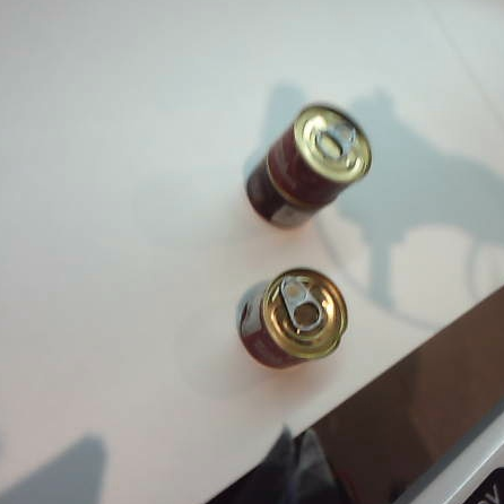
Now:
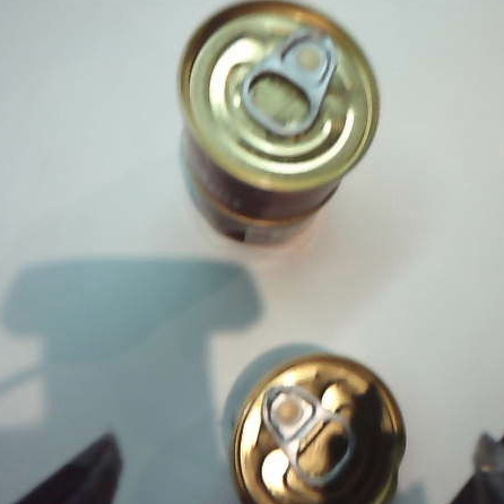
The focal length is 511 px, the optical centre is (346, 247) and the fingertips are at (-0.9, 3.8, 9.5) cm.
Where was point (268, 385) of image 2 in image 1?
[285, 276]
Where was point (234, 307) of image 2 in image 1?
[256, 253]
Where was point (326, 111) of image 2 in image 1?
[348, 155]
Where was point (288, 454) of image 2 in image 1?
[289, 311]
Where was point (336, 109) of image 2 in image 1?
[352, 156]
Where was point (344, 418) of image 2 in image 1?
[318, 305]
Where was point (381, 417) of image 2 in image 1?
[336, 313]
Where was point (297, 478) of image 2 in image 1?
[291, 325]
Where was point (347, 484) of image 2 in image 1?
[315, 336]
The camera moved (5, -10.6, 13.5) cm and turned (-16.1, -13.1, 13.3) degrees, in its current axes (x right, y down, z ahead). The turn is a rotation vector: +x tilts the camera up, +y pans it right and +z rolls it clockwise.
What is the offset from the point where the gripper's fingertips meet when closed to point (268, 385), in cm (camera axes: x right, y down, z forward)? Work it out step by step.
In image 1: (285, 276)
Lens distortion: small
Without the rotation = (285, 276) rotated by (16.1, 13.1, -13.3) degrees = (393, 131)
Shift in y = 131 − 385 = -254 px
Pixels from centre = 131 − 247 = -116 px
Depth = (focal length × move down − pixels from centre × move ahead) / shift = (511 × (-10.6) − (-116) × 13.5) / (-254) = (-5416.6 − (-1566)) / (-254) = -3850.6 / (-254) = 15.2 cm
Right of the camera = (x − centre x) × depth / focal length = (268 − 346) × 15.2 / 511 = -2.3 cm
Down from the camera = (y − centre y) × depth / focal length = (385 − 247) × 15.2 / 511 = 4.1 cm
From the fingertips = (right, down, depth) − fingertips = (-2.3, 4.1, 15.2) − (-0.9, 3.8, 9.5) = (-1.4, 0.3, 5.7) cm
Would closing now pinch that exact spot? no
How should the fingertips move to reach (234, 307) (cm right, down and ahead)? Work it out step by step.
In image 1: (256, 253)
Lens distortion: small
Without the rotation = (256, 253) rotated by (16.1, 13.1, -13.3) degrees = (359, 115)
Shift in y = 115 − 307 = -192 px
Pixels from centre = 115 − 247 = -132 px
Depth = (focal length × move down − pixels from centre × move ahead) / shift = (511 × (-10.6) − (-132) × 13.5) / (-192) = (-5416.6 − (-1782)) / (-192) = -3634.6 / (-192) = 18.9 cm
Right of the camera = (x − centre x) × depth / focal length = (234 − 346) × 18.9 / 511 = -4.1 cm
Down from the camera = (y − centre y) × depth / focal length = (307 − 247) × 18.9 / 511 = 2.2 cm
From the fingertips = (right, down, depth) − fingertips = (-4.1, 2.2, 18.9) − (-0.9, 3.8, 9.5) = (-3.2, -1.6, 9.4) cm
Would closing now pinch that exact spot? no
